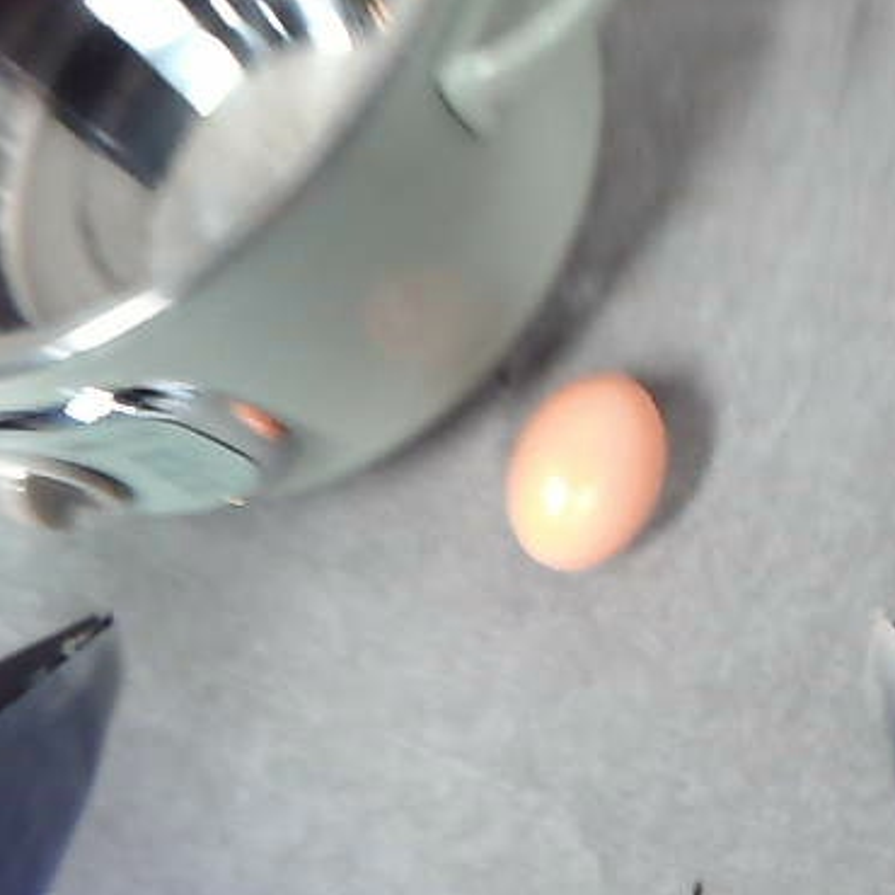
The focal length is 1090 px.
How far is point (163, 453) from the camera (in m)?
0.285
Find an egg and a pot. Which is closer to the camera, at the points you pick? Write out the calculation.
Egg: pixel (589, 455), depth ≈ 30.3 cm
Pot: pixel (158, 172), depth ≈ 40.8 cm
Compare the depths: 30.3 < 40.8
Closer: egg
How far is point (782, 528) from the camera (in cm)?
31.5
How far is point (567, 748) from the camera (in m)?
0.318
